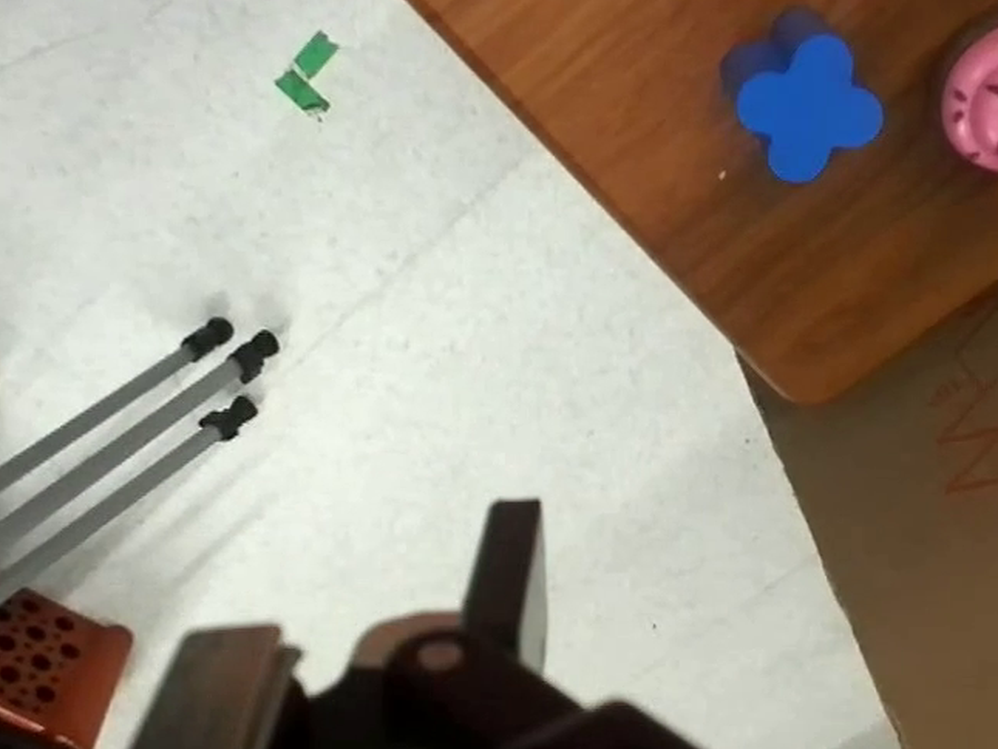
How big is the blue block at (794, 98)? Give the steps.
Physical size ≈ 3.5 cm
Edges: (747, 130), (853, 59)
Size in the image = √((853 − 747)² + (130 − 59)²) = 128 px
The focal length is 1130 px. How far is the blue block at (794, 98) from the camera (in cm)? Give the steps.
Distance from the camera = focal length × physical size ÷ size in the image = 1130 × 3.5 ÷ 128 = 30.9 cm
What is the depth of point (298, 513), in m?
1.303
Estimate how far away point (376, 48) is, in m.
1.050
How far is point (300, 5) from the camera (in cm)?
102.7
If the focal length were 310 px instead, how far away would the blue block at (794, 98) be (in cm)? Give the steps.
Distance from the camera = focal length × physical size ÷ size in the image = 310 × 3.5 ÷ 128 = 8.5 cm
